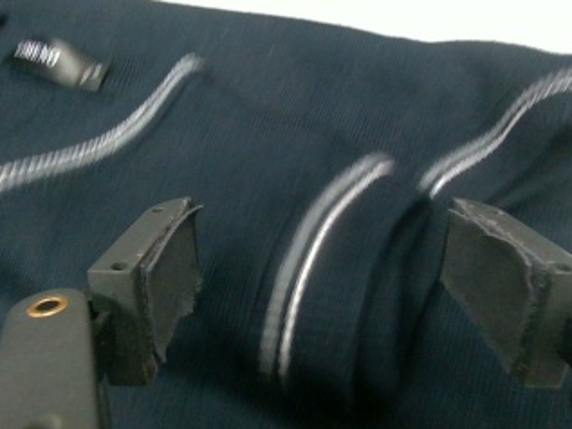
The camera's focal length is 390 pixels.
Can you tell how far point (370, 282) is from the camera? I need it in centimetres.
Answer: 13.5 cm from the camera.
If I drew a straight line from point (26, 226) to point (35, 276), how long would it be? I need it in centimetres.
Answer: Roughly 2.5 cm in a straight line.
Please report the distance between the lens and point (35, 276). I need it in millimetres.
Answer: It's 164 mm away.
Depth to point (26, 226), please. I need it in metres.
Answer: Around 0.173 m.
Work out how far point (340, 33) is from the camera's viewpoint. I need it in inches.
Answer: 8.4 in.
